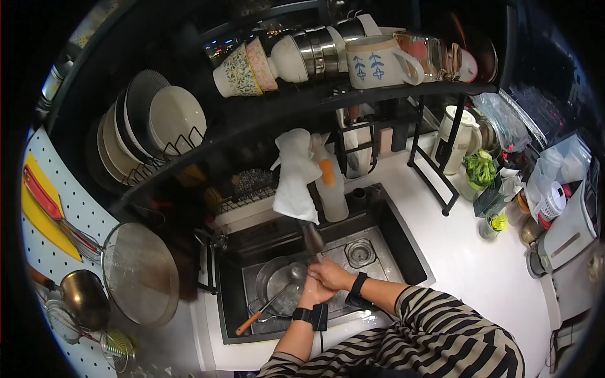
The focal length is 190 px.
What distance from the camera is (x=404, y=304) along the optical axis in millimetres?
307

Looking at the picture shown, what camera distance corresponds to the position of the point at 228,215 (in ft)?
2.586

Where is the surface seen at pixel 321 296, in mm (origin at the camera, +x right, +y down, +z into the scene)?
(14, 259, 476)

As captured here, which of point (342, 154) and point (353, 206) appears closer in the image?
point (342, 154)

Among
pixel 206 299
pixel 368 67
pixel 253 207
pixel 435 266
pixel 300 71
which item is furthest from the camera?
pixel 253 207

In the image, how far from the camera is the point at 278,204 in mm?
342

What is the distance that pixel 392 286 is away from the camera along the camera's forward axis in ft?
1.181

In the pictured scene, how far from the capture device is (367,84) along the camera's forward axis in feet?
0.804

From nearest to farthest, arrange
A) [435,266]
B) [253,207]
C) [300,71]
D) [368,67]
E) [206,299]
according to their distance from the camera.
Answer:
[368,67], [300,71], [435,266], [206,299], [253,207]

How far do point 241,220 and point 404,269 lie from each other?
0.708m

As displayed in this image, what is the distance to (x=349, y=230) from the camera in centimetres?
105.4

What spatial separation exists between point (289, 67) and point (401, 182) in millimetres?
636

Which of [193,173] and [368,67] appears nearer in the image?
[368,67]

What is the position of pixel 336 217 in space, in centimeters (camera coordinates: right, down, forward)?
(6.7, 5.5, 63.8)

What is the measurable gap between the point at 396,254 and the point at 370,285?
0.389 meters

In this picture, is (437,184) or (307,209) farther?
(437,184)

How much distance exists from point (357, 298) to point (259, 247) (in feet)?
1.545

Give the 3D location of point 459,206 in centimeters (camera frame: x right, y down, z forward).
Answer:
(57.5, 2.5, 62.8)

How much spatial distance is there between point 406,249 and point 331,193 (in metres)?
0.346

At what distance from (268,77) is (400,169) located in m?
0.677

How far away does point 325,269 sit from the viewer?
0.472 meters

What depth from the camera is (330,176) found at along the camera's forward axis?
1.663ft

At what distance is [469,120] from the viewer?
50.7cm
